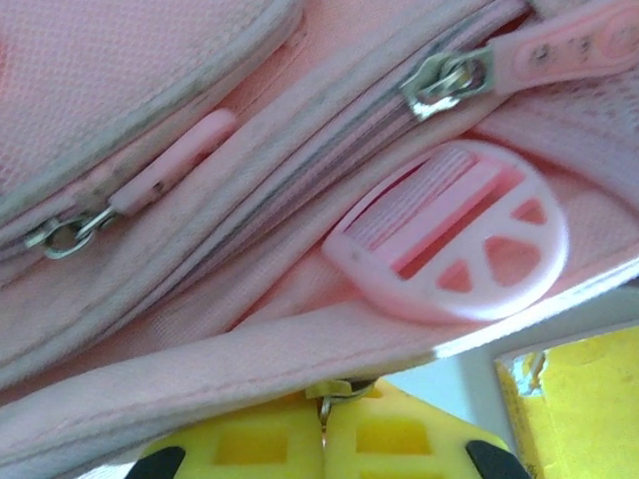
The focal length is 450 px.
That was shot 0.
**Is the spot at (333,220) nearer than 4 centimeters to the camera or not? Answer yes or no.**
No

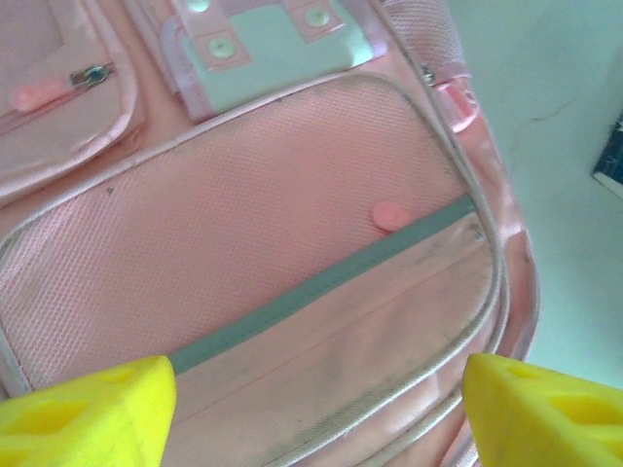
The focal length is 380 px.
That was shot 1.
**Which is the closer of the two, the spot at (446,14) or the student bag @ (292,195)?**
student bag @ (292,195)

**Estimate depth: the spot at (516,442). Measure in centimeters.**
7.0

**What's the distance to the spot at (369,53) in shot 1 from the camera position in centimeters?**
22.6

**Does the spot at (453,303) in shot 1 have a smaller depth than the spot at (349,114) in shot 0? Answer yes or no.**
No

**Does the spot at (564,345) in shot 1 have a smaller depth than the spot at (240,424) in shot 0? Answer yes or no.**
No

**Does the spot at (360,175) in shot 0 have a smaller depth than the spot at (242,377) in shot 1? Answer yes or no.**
Yes

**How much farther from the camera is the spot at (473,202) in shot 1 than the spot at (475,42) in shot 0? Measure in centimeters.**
12.8

